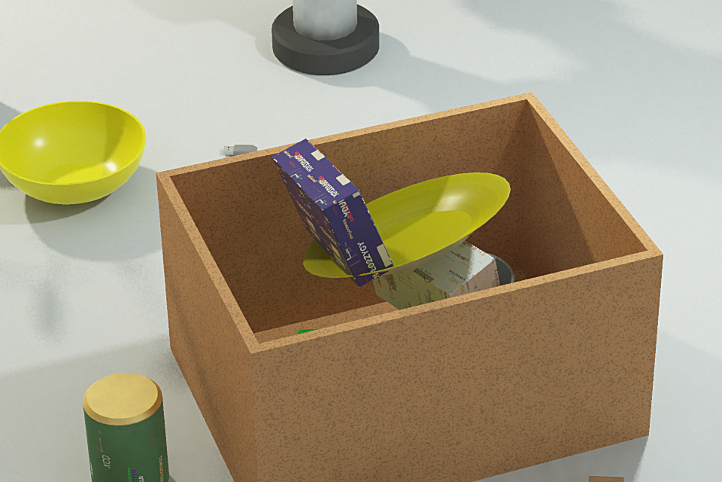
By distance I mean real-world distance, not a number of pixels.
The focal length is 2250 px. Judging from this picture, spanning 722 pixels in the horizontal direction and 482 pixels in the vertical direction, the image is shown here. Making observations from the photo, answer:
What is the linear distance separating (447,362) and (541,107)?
0.348 metres

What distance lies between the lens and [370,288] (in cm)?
236.3

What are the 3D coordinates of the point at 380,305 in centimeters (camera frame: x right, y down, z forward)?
(2.1, 6.8, 237.6)

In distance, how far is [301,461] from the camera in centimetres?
206.3

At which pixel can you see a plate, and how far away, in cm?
(424, 221), 220.2 cm

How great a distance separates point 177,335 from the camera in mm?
2277

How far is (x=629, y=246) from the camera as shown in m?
2.123

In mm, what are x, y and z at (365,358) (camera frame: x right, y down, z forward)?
(4, 106, 2020)

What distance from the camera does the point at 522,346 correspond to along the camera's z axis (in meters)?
2.081

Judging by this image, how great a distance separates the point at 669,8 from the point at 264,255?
822 mm

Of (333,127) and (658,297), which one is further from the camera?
(333,127)

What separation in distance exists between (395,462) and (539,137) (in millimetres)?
388

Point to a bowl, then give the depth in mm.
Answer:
[71, 151], 2609 mm

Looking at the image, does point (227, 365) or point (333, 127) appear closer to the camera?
point (227, 365)

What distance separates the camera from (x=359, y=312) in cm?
236.8

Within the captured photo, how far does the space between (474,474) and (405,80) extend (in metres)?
0.724

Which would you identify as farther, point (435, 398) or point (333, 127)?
point (333, 127)

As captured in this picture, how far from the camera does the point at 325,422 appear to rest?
2047mm

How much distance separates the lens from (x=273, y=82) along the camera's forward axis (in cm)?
274.1
